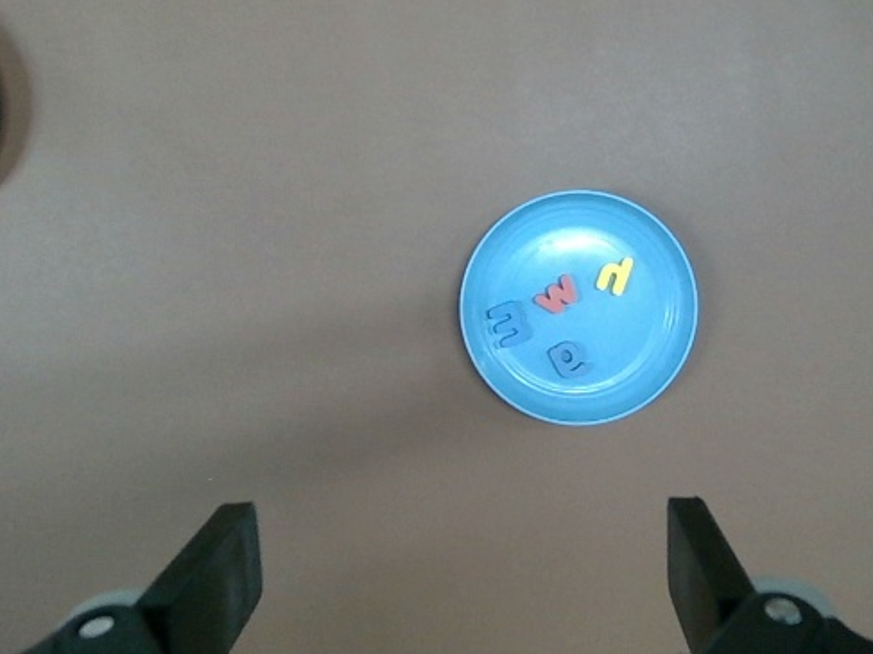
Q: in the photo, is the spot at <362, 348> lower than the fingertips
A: Nope.
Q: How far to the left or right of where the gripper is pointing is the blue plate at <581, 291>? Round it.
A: I'd say 3 in right.
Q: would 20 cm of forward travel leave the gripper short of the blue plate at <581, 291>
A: Yep.
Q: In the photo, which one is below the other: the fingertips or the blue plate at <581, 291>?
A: In the photo, the fingertips are below the blue plate at <581, 291>.
